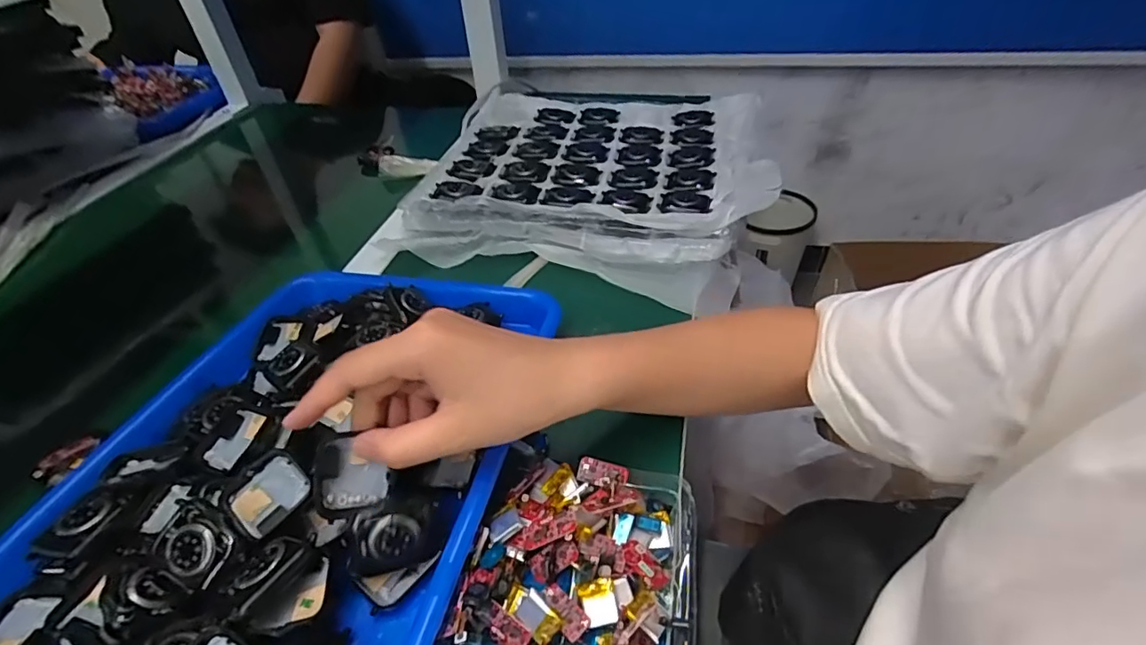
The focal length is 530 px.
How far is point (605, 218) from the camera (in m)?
0.51
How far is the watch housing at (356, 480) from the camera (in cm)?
27.0
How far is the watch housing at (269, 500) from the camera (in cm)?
28.7
